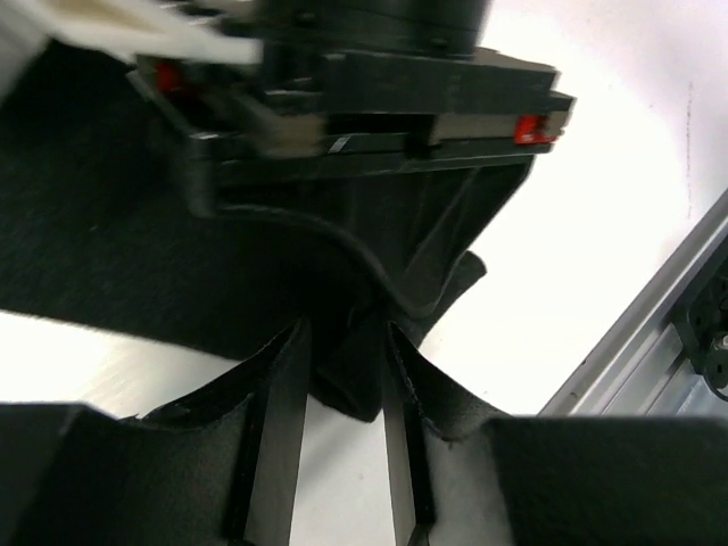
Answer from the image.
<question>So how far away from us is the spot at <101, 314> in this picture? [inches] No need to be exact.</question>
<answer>6 inches</answer>
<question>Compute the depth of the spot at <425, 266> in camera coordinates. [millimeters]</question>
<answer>157 millimeters</answer>
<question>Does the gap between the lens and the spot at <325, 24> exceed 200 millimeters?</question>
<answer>no</answer>
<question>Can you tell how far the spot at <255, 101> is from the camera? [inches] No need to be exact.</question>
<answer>3 inches</answer>
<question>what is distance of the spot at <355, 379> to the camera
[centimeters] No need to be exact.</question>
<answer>18 centimeters</answer>
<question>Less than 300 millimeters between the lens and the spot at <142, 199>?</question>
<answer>yes</answer>
